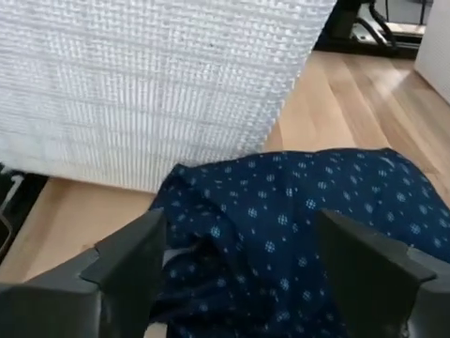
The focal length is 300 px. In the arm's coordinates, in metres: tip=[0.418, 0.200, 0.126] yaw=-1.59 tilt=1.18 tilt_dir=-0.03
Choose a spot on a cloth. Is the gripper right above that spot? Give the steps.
Cloth: pixel (246, 289)
Spot straight below the gripper: (227, 307)
Offset right in the image: about 0.009 m
Offset up in the image: about 0.004 m
Image right, in the arm's axes = (cos(yaw), sin(yaw)) = (cos(-1.59), sin(-1.59)) = (-0.019, -1.000)
Image up, in the arm's axes = (-sin(yaw), cos(yaw)) = (1.000, -0.019)
Move = offset right * image right + offset up * image up = 0.009 * (-0.019, -1.000) + 0.004 * (1.000, -0.019) = (0.004, -0.009) m
Target = tip + move = (0.418, 0.200) + (0.004, -0.009) = (0.422, 0.191) m
Length of the move = sqrt(0.004^2 + (-0.009)^2) = 0.010 m
Lined up (within 0.02 m)? 0.010 < 0.02, so yes
